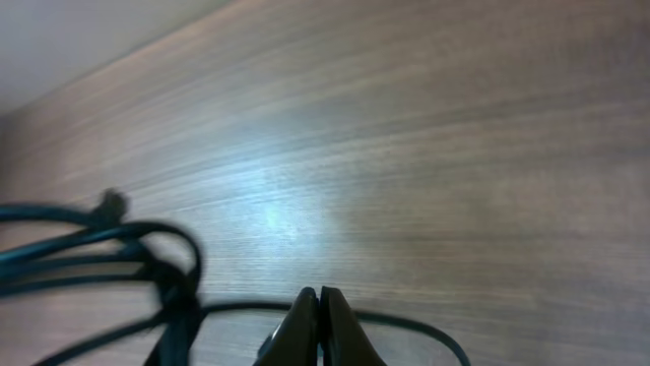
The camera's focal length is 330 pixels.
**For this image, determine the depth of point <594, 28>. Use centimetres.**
25.3 centimetres

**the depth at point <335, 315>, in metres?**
0.073 metres

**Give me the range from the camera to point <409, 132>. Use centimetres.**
30.8 centimetres

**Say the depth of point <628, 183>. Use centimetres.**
22.9 centimetres

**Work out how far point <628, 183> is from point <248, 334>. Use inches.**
14.1 inches

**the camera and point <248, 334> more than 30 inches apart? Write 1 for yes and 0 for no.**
0

